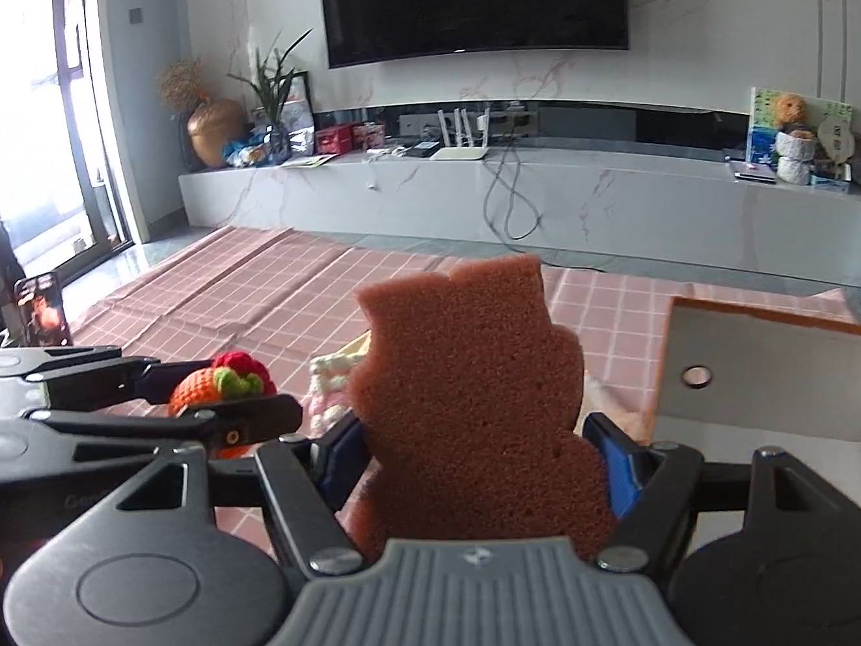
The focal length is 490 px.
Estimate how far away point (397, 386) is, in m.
0.125
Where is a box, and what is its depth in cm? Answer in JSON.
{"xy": [782, 387], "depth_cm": 33.1}
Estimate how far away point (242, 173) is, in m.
2.057
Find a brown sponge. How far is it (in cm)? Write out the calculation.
Position in the image: (483, 406)
Opposite edges: (353, 407), (581, 406)
Size in pixels = √((581 - 353)² + (407 - 406)²) = 228 px
Real size ≈ 5.9 cm
Distance from the camera = focal length × real size / size in pixels = 490 × 5.9 / 228 = 12.7 cm
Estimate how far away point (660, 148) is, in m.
1.630
